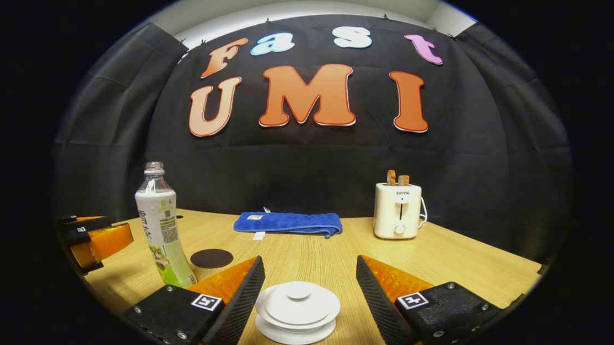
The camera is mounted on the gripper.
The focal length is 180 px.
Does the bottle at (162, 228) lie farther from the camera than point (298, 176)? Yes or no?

No.

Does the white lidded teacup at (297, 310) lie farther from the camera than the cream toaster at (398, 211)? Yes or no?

No.

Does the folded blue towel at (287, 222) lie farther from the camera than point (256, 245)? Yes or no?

Yes.

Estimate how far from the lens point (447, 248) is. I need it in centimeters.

The range from the camera to point (447, 248) is 29.7 cm.

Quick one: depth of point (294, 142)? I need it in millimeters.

The estimated depth of point (294, 142) from the camera is 645 mm.

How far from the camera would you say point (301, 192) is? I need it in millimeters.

Relative to the camera, point (301, 192) sits at a depth of 659 mm.

